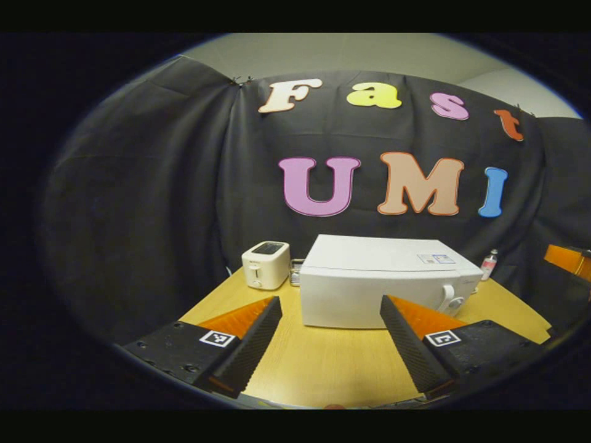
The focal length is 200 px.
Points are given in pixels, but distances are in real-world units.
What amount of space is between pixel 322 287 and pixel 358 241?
23.9 centimetres

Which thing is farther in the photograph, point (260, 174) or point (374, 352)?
point (260, 174)

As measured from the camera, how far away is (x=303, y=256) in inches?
32.72

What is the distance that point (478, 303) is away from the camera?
39.3 centimetres

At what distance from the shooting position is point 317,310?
390 mm

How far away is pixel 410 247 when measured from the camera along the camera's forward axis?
472 mm

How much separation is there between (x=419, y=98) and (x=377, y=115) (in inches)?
9.64

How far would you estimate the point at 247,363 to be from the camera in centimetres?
7.2

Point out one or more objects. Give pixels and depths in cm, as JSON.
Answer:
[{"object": "wooden table", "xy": [332, 363], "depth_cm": 31.1}]

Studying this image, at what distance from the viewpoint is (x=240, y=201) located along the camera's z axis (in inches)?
33.87

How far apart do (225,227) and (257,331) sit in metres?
0.838

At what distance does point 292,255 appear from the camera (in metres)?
0.841

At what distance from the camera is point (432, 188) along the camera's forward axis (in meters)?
0.616

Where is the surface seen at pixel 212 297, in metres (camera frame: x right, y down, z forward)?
(-0.296, 0.287, 0.588)

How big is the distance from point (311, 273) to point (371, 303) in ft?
0.479

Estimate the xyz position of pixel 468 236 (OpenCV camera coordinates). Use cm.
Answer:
(69.9, 6.9, 57.2)

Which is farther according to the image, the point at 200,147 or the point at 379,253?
the point at 200,147
